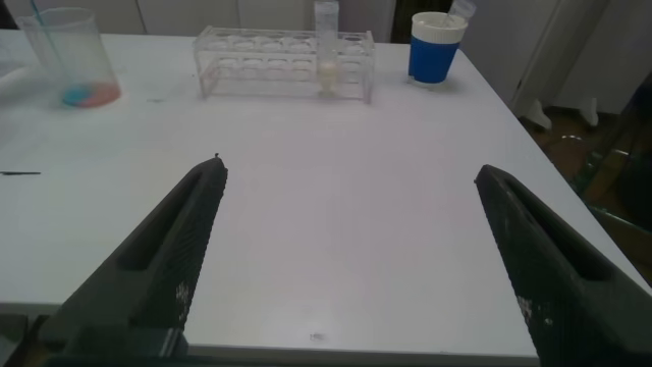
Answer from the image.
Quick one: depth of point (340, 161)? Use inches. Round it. 14 inches.
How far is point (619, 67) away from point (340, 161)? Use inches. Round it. 77 inches.
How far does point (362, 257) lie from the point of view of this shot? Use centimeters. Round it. 27 centimeters.
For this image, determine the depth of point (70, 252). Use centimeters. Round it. 27 centimeters.
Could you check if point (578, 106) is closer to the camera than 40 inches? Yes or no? No.
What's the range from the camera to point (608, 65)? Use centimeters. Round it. 159 centimeters.
